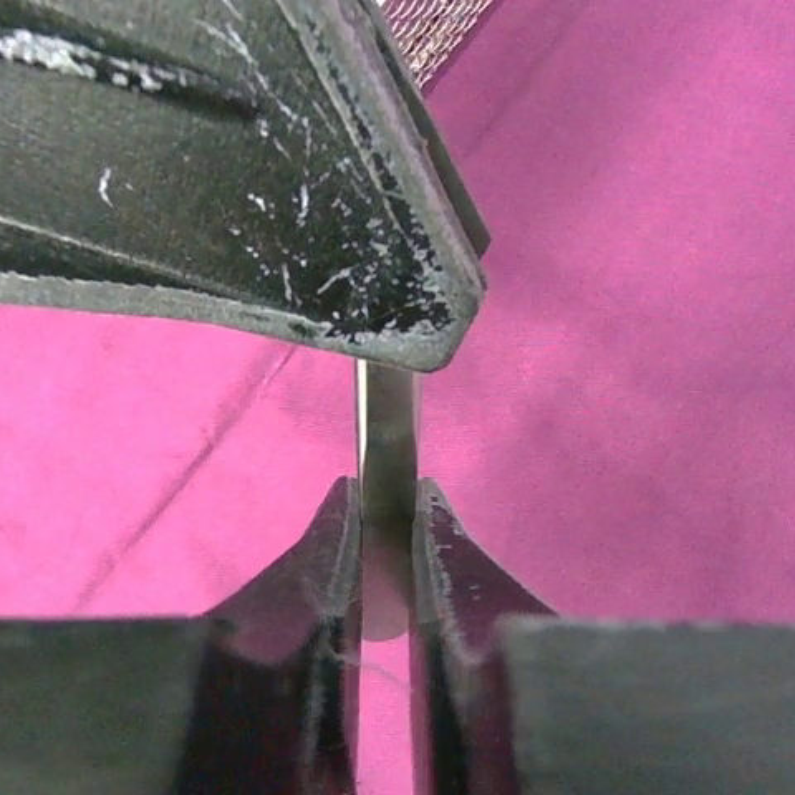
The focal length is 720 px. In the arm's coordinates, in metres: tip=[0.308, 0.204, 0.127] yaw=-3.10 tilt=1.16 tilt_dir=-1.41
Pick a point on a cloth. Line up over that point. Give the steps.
Cloth: pixel (757, 414)
Spot straight below the gripper: (474, 538)
Error right in the image ≈ 0.099 m
Error up in the image ≈ 0.040 m
Image right, in the arm's axes = (cos(yaw), sin(yaw)) = (cos(-3.10), sin(-3.10)) = (-0.999, -0.042)
Image up, in the arm's axes = (-sin(yaw), cos(yaw)) = (0.042, -0.999)
Move = error right * image right + error up * image up = 0.099 * (-0.999, -0.042) + 0.040 * (0.042, -0.999) = (-0.097, -0.044) m
New position = tip + move = (0.308, 0.204) + (-0.097, -0.044) = (0.211, 0.160) m
Length of the move = sqrt((-0.097)^2 + (-0.044)^2) = 0.107 m
Already lined up (within 0.02 m)? 0.107 >= 0.02, so no
